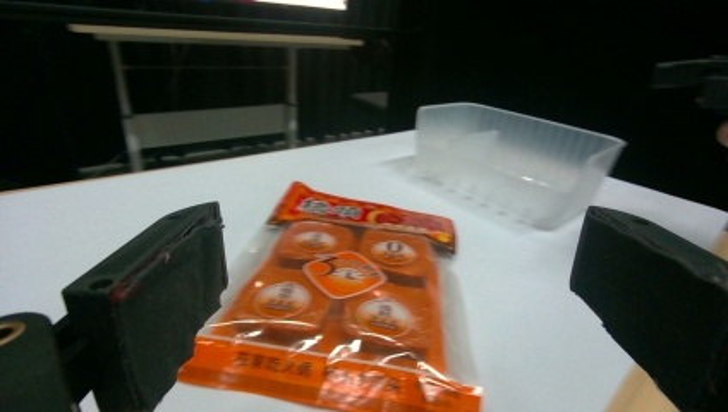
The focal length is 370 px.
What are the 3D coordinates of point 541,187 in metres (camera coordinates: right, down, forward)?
(0.192, -0.020, 0.402)

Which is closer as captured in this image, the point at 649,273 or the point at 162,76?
the point at 649,273

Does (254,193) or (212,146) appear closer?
(254,193)

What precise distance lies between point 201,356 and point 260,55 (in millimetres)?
1991

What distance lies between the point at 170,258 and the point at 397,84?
167.6 centimetres

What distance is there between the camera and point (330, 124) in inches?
107.31

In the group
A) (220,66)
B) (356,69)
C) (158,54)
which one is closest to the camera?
(158,54)

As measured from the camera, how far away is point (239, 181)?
474 millimetres

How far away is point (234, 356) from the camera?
0.219m

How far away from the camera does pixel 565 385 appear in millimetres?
235

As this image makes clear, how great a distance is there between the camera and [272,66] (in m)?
2.004

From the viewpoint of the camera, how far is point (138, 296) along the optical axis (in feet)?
0.201

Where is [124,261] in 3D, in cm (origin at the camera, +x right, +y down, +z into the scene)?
(-4.2, 1.0, 6.4)

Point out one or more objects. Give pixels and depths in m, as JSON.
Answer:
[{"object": "packet", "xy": [344, 309], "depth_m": 0.245}]

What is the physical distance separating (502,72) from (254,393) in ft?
3.668

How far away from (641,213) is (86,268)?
61.7 centimetres

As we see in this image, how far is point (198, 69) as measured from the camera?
1813 mm

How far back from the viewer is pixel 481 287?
1.045 ft
